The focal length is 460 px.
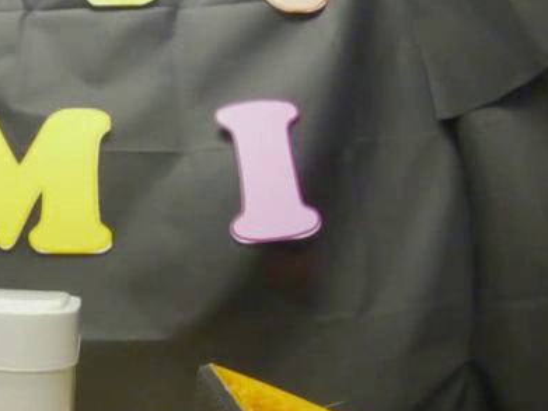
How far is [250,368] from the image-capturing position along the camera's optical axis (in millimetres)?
593

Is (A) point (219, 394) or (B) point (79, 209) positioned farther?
(B) point (79, 209)

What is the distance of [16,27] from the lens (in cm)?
50.5

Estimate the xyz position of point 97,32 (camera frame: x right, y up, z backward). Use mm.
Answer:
(-222, 266, -528)

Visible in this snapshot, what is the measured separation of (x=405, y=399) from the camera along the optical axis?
25.77 inches

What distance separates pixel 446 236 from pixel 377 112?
21.6cm

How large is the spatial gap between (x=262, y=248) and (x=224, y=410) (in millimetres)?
459

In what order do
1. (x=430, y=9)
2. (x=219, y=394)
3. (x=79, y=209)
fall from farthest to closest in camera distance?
(x=430, y=9) → (x=79, y=209) → (x=219, y=394)

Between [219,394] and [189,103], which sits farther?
[189,103]

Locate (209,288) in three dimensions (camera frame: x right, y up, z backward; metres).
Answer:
(-0.078, -0.120, -0.566)

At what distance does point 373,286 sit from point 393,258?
0.050m

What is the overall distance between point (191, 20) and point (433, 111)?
372mm

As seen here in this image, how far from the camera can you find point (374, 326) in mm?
624

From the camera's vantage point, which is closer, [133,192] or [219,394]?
[219,394]

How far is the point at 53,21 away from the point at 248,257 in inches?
17.73

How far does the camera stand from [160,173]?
0.555 m

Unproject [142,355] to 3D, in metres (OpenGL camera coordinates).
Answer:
(-0.159, -0.228, -0.548)

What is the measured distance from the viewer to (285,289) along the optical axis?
58.8cm

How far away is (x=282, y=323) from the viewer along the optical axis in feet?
1.942

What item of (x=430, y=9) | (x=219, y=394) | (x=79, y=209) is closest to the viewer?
(x=219, y=394)

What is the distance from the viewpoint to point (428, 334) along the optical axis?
64.6cm

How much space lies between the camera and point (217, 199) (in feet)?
1.850

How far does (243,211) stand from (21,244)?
0.295 m
